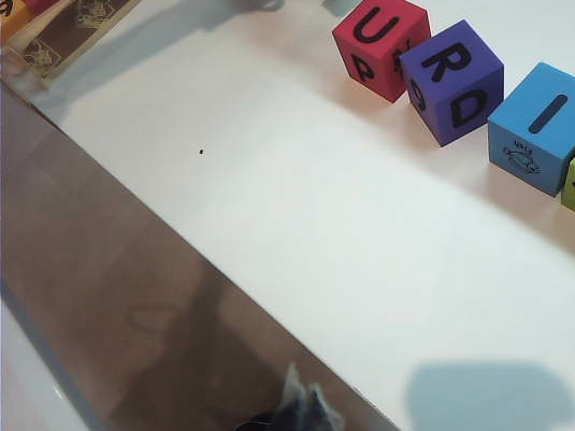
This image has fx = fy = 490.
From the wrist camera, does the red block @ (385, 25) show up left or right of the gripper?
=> With the gripper as reference, the red block @ (385, 25) sits to the right.
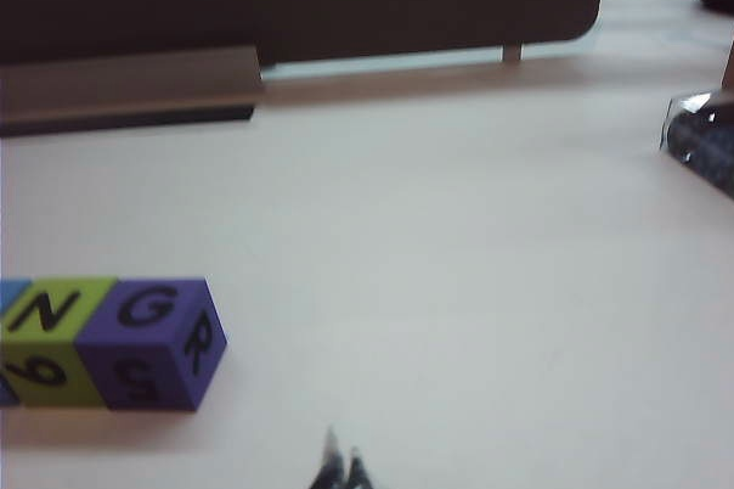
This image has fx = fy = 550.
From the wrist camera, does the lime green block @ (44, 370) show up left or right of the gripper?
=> With the gripper as reference, the lime green block @ (44, 370) sits to the left.
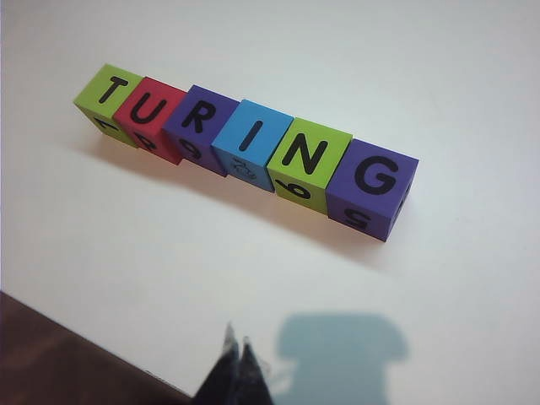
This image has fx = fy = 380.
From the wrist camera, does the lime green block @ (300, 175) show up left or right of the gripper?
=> With the gripper as reference, the lime green block @ (300, 175) sits to the right.
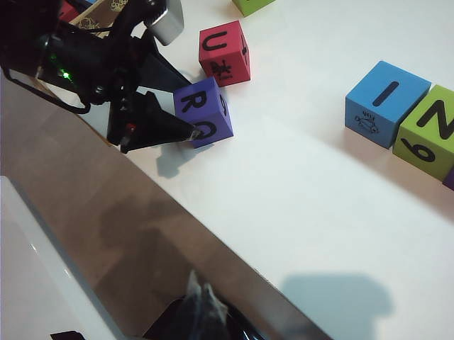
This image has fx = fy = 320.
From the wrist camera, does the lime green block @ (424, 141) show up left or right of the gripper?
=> With the gripper as reference, the lime green block @ (424, 141) sits to the right.
